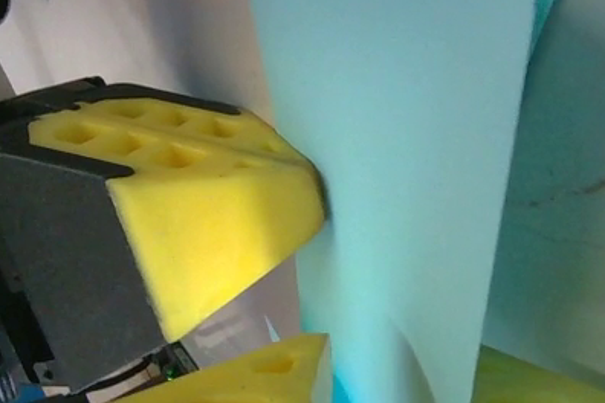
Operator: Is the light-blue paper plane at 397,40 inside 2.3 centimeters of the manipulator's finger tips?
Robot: No.
